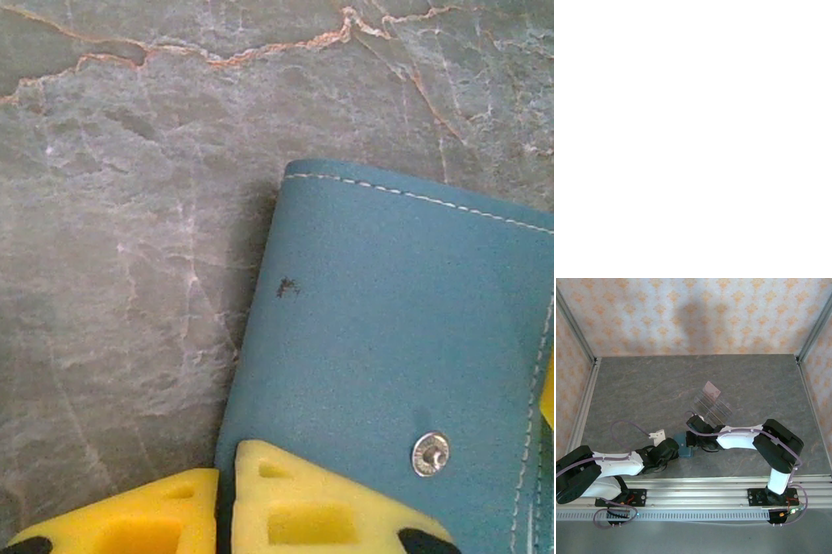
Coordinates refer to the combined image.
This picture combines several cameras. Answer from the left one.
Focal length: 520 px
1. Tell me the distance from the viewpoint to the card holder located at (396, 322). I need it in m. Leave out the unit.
0.101
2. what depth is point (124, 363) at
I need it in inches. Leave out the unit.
3.5
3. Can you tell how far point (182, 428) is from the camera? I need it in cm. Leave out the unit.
9.3
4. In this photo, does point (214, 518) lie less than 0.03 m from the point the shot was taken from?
no
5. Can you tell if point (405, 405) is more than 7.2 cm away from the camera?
yes
